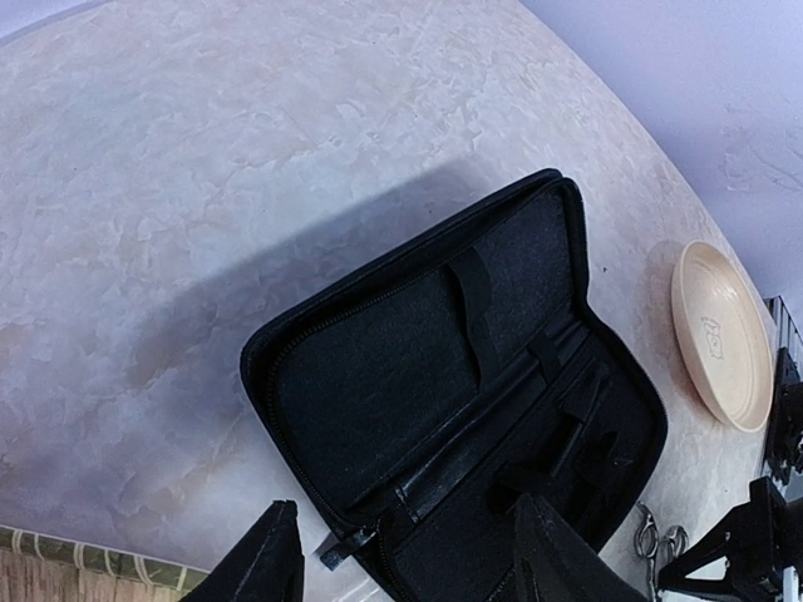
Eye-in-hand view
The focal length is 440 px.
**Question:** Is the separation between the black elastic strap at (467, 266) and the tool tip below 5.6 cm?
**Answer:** nope

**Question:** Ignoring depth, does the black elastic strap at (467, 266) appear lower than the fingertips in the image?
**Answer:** nope

